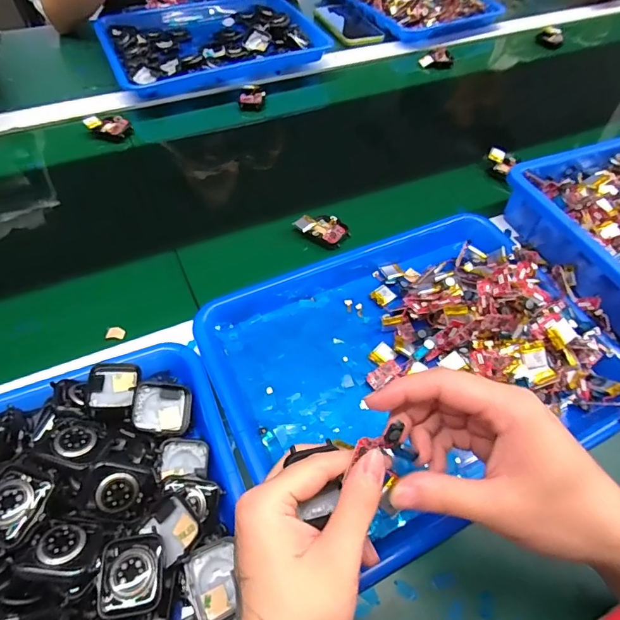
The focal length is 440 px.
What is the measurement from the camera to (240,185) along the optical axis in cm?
111.7

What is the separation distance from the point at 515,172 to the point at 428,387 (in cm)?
33.2

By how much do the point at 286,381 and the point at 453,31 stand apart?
74.0 cm

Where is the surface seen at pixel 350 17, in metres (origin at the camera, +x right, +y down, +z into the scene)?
(0.077, -0.560, 0.836)

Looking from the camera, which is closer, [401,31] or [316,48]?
[316,48]

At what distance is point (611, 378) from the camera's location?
383 millimetres

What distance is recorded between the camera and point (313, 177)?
0.989m

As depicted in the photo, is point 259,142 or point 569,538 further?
point 259,142

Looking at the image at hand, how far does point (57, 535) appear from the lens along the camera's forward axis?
10.30 inches

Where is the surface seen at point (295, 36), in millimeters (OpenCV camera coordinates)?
(-22, -430, 686)

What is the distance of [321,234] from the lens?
0.480 m

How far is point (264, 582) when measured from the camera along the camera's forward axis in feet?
0.674

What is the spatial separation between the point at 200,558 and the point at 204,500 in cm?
3.5

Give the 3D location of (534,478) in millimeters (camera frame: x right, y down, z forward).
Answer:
(111, 83, 215)

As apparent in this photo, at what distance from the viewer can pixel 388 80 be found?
2.611 feet

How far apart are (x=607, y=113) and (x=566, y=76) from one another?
6.10 inches

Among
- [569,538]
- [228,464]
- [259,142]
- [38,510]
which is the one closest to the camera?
[569,538]

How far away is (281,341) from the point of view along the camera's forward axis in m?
0.398

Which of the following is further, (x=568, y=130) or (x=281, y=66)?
(x=568, y=130)

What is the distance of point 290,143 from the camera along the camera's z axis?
36.18 inches

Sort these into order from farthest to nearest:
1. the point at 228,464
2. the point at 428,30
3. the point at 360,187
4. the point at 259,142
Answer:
the point at 360,187
the point at 259,142
the point at 428,30
the point at 228,464

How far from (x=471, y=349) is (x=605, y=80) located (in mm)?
1216

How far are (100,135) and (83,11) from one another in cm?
31.6
